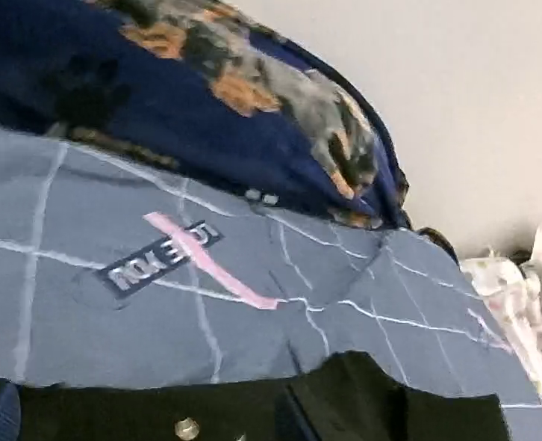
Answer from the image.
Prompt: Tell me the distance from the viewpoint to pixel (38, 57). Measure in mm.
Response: 338 mm

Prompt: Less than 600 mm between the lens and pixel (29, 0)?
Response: yes

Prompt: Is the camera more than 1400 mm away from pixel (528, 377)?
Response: no

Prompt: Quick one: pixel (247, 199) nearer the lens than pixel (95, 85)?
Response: no

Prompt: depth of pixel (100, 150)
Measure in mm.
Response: 382 mm

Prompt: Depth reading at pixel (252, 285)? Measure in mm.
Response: 382 mm

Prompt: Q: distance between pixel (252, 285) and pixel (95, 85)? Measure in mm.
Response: 221 mm

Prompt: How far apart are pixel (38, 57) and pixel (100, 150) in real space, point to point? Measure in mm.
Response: 101 mm

